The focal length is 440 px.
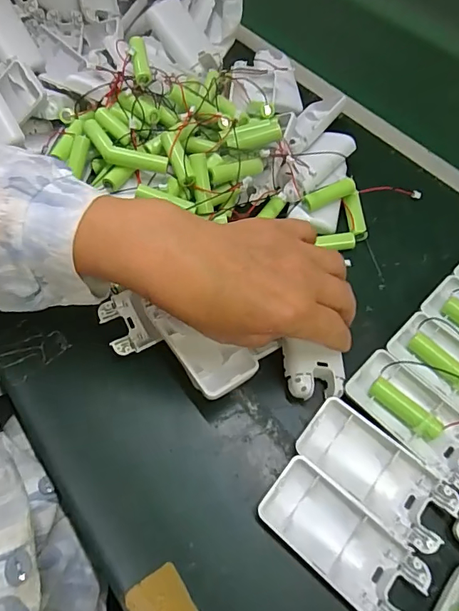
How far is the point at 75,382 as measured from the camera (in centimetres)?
33.3

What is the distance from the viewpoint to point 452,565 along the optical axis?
0.281m

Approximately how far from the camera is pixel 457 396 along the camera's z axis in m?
0.323

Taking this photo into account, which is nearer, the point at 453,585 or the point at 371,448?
the point at 453,585

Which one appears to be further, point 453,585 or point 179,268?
point 453,585

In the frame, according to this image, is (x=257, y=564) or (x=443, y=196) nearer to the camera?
(x=257, y=564)

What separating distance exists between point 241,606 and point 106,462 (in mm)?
118

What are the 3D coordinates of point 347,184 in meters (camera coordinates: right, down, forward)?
(0.103, -0.107, 0.385)

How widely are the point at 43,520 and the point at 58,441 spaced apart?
0.193ft

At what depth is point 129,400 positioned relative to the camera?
32.9 cm

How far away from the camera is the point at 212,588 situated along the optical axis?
277 millimetres

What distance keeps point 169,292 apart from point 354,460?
169 millimetres

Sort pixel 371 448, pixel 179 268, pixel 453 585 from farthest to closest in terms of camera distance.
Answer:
pixel 371 448, pixel 453 585, pixel 179 268

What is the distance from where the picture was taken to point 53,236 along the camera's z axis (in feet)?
0.821

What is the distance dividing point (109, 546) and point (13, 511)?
9.0cm

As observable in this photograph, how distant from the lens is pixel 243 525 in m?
0.292

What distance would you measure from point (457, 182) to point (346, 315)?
22.1 centimetres

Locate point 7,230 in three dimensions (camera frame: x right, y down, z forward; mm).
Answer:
(-130, -44, 251)

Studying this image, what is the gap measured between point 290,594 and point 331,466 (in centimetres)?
7.5

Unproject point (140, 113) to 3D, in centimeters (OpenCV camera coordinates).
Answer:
(-7.9, -17.0, 37.5)

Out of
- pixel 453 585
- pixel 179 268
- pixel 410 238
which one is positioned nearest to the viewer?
pixel 179 268

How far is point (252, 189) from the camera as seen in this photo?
15.17 inches

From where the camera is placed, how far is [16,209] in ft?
0.825
